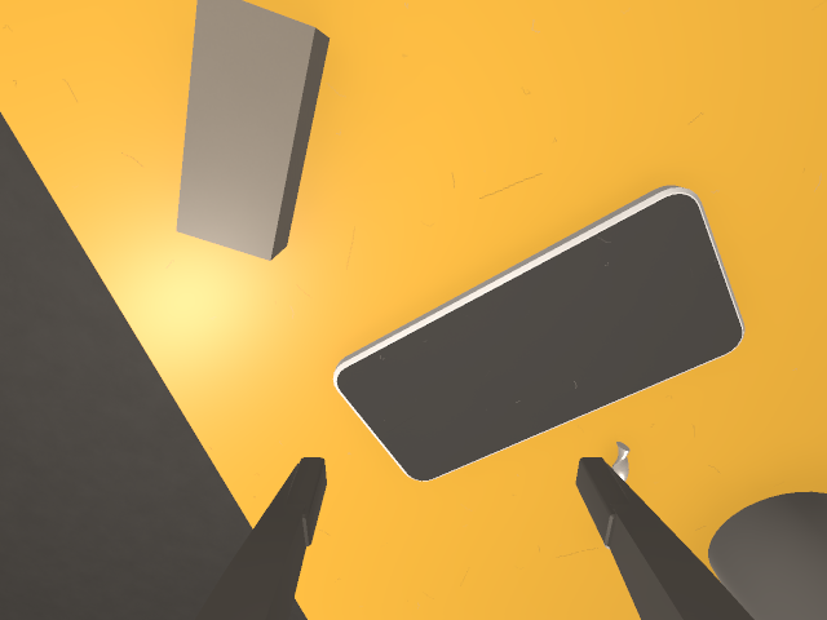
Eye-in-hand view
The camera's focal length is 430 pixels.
To land the fingertips on the block near (247, 124), translate the gripper 2.5 inches left, 3.5 inches up and 2.1 inches forward.
To bring the tool in line with the phone near (549, 339), nudge it right.
Reaching point (388, 328) means the fingers travel 0.8 inches left, 0.4 inches up and 3.0 inches forward.
Lining my fingers up with point (204, 441) takes a sideways move of 4.5 inches left.
The phone near (549, 339) sits 6.9 inches from the camera.
The approach depth from the fingertips to point (204, 441) is about 3.4 inches.
